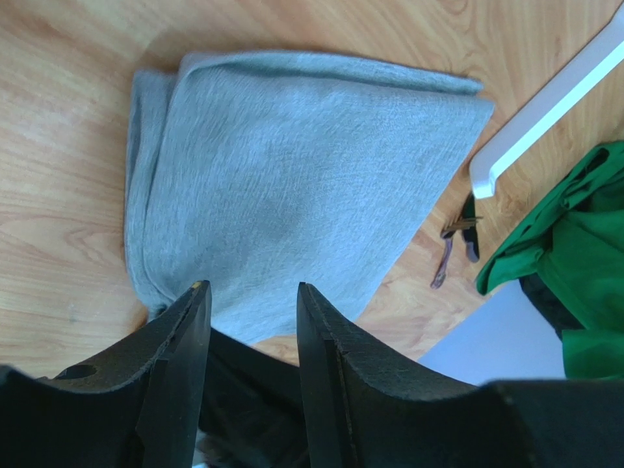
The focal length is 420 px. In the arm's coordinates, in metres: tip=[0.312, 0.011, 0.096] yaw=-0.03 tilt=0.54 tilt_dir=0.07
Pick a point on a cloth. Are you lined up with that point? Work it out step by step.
Cloth: at (299, 148)
Going straight down, the gripper lands at: (161, 163)
Error right in the image ≈ 0.079 m
Error up in the image ≈ -0.018 m (measured in the arm's xy plane; from this camera angle, the point appears above the landing spot)
Image right, in the arm's axes = (cos(yaw), sin(yaw)) = (cos(-0.03), sin(-0.03)) = (1.000, -0.030)
Image up, in the arm's axes = (-sin(yaw), cos(yaw)) = (0.030, 1.000)
Move = error right × image right + error up × image up = 0.079 × (1.000, -0.030) + (-0.018) × (0.030, 1.000) = (0.078, -0.020) m
Goal = tip + move = (0.312, 0.011) + (0.078, -0.020) = (0.390, -0.009) m
Length of the move = √(0.078² + (-0.020)²) = 0.081 m
Lined up (within 0.02 m)? 0.081 ≥ 0.02, so no
